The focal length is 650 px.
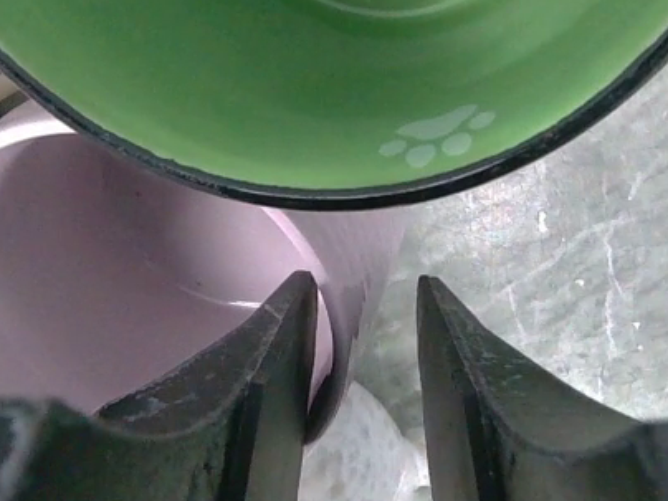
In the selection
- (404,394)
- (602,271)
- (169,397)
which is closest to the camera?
(169,397)

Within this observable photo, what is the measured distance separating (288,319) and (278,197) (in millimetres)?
33

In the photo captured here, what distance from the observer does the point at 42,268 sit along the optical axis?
0.16m

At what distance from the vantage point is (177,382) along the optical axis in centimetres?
8.3

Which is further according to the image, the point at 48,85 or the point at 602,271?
the point at 602,271

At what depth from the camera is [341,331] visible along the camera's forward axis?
117 mm

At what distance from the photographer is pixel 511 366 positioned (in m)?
0.09

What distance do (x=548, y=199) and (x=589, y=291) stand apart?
3.6 cm

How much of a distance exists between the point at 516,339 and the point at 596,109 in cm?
15.9

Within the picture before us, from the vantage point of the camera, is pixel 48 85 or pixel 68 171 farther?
pixel 68 171

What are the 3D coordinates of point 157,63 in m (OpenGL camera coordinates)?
(-0.025, 0.027, -0.093)

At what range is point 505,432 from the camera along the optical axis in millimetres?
66

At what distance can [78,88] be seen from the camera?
8.2 cm

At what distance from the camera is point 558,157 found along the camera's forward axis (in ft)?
0.60

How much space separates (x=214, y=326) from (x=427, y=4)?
0.354ft

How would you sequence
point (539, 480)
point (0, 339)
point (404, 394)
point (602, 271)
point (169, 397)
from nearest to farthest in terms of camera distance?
point (539, 480) → point (169, 397) → point (0, 339) → point (602, 271) → point (404, 394)

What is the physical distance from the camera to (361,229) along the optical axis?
133mm

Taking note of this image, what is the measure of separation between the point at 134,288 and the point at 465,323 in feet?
0.36

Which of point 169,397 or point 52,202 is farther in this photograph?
point 52,202

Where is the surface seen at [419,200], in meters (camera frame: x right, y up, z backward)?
(0.010, 0.006, -0.078)

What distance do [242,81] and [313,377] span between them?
0.06m

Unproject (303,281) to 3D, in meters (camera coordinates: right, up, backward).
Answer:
(-0.006, -0.006, -0.126)

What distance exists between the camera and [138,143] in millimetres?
81
